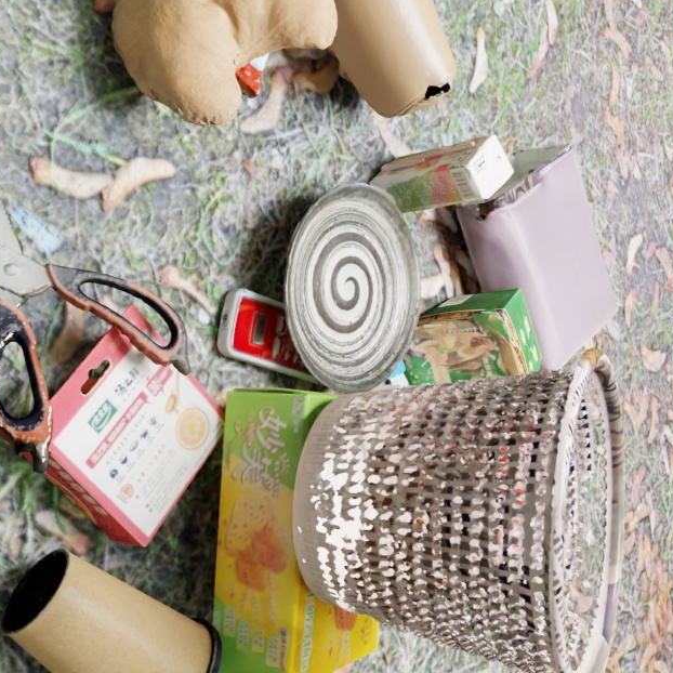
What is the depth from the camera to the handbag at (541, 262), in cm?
102.5
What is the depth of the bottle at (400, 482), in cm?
89.9
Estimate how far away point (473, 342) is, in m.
0.897
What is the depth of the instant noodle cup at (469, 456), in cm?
83.9
